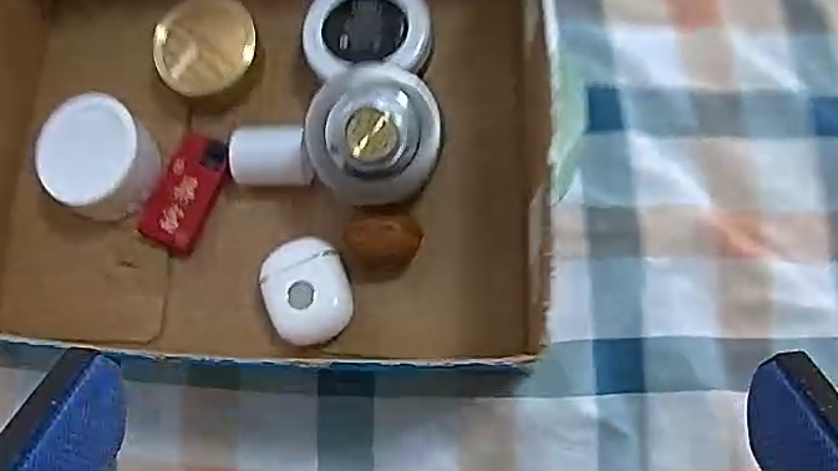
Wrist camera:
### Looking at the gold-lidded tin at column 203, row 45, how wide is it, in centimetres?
6.7 cm.

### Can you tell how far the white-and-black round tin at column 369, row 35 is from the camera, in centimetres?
43.6 cm.

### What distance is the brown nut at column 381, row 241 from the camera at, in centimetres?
39.0 cm.

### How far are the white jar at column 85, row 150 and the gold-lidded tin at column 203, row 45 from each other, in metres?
0.094 m.

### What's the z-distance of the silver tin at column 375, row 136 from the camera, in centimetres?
37.7 cm.

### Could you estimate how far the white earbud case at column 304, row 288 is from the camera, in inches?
15.6 in.

